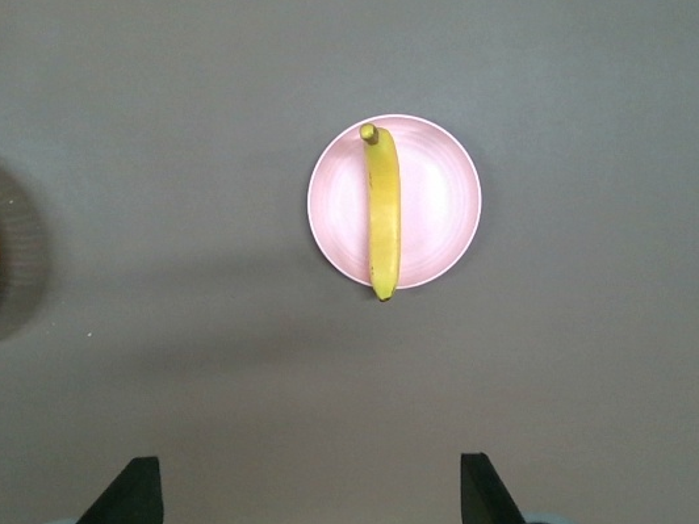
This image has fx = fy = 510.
(1) Tell me the sideways offset of the banana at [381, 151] relative to the end effector. (Unit: centimetres)
Solution: right by 5.2
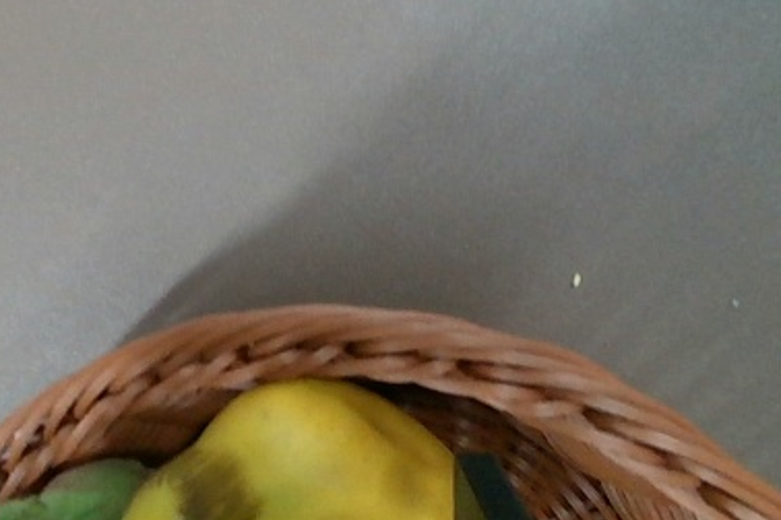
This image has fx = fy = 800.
(2) Tell me the sideways offset of the wicker basket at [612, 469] relative to the end effector. (Unit: centimetres)
Solution: right by 8.4
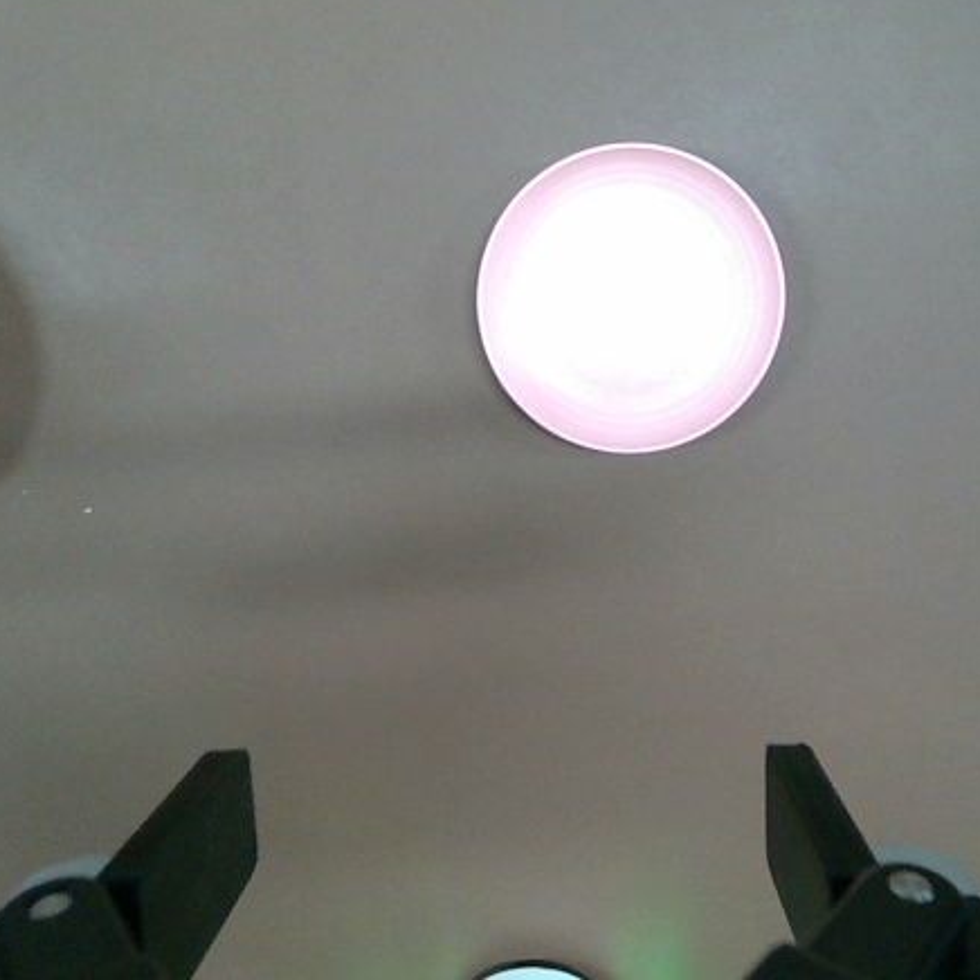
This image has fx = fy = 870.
(3) Tell me the sideways offset of the pink plate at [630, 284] relative to the end effector. (Unit: centimetres)
Solution: right by 5.6
